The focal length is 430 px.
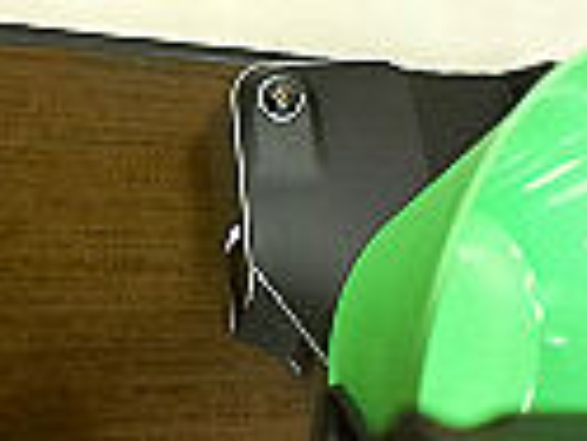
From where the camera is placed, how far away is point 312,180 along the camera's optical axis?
0.492 m

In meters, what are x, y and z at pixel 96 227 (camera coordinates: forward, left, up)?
(0.692, 0.328, -0.012)

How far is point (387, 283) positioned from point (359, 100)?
0.442m

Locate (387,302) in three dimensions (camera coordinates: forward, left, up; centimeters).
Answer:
(13.3, -2.9, -2.5)

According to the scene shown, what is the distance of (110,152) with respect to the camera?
2.327 feet

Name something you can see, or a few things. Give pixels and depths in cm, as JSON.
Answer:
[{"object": "wood-grain panel", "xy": [44, 236], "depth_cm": 67.5}]

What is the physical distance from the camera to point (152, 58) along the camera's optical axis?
2.436ft

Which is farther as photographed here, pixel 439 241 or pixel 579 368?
pixel 579 368

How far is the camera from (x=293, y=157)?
494 millimetres

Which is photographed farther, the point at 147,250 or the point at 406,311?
the point at 147,250

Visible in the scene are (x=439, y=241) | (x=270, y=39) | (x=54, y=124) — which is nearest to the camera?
(x=439, y=241)

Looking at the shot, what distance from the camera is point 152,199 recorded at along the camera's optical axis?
718 millimetres

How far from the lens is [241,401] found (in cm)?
72.2

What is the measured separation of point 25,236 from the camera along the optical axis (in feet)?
2.188

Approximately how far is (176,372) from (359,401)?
25.26 inches

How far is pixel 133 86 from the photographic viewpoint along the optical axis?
73.1cm

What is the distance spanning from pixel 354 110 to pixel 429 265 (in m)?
0.448

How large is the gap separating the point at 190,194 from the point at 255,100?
0.964 feet
